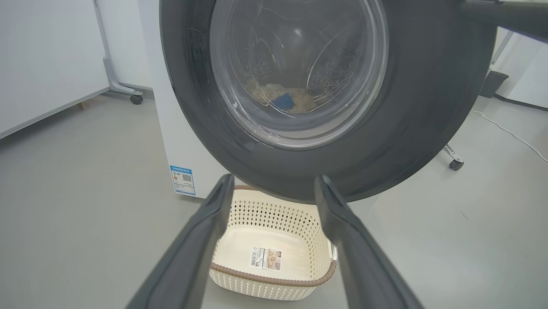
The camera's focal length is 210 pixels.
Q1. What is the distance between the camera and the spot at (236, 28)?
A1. 398 millimetres

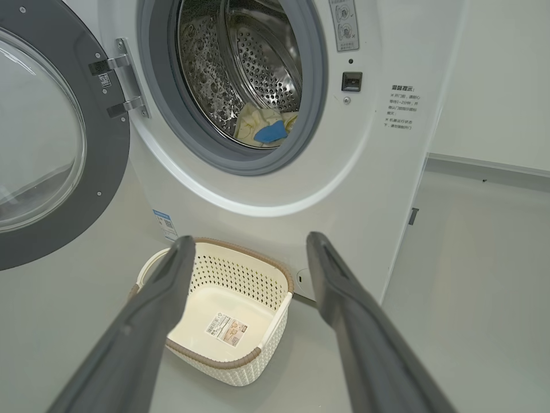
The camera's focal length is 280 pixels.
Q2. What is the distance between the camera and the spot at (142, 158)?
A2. 617 millimetres

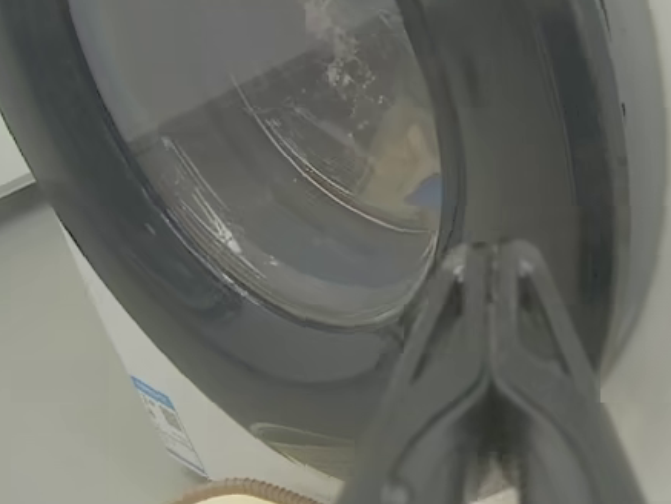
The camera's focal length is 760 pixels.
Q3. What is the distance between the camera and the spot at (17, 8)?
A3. 487 millimetres

